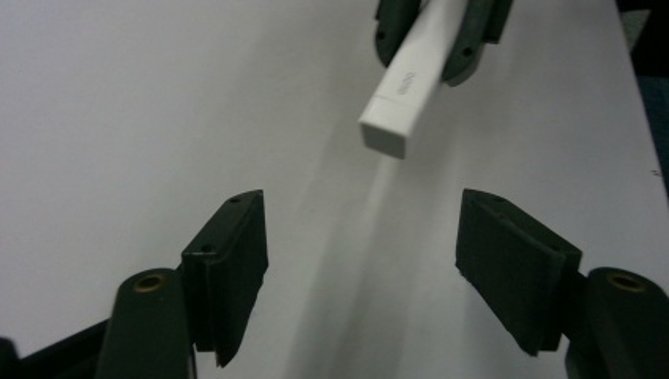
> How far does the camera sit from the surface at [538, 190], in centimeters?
15.3 cm.
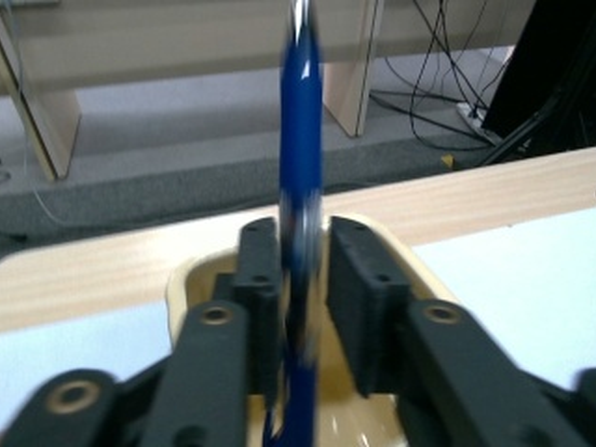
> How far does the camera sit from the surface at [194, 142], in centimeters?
169.0 cm.
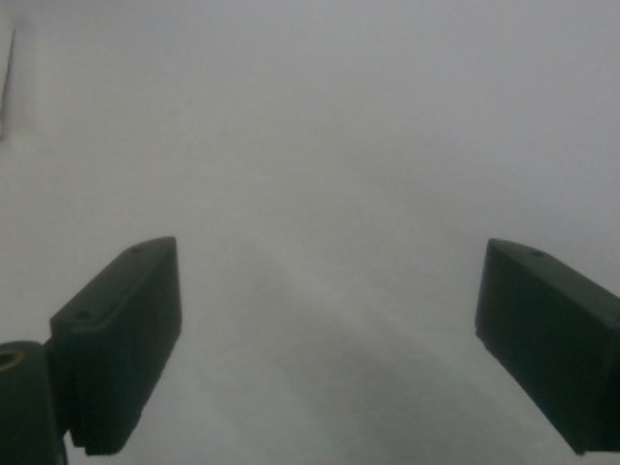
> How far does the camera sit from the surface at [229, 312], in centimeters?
14.2 cm.
